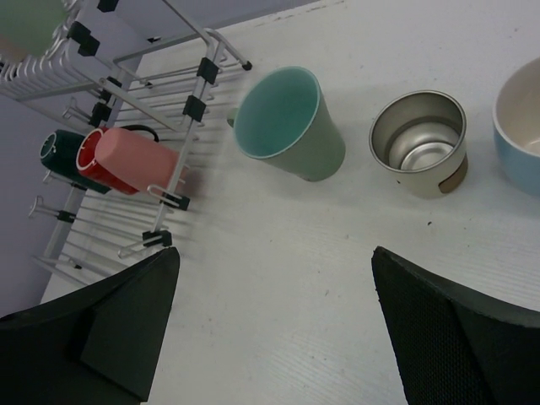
Looking down the gripper's axis, the fingertips are behind the dish rack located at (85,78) by 10.3 inches.
Compared with the jaws, the dish rack is off to the left.
Looking down the gripper's axis, the fingertips are behind the light blue mug located at (285,130) by 10.2 inches.
To line up with the pink cup, the gripper must shift left.
